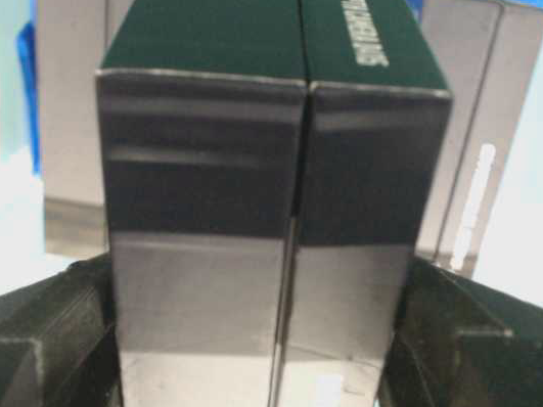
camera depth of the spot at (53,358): 9.5 cm
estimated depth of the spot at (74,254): 32.3 cm
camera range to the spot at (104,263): 13.0 cm
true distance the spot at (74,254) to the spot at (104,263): 20.4 cm
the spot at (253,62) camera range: 9.8 cm
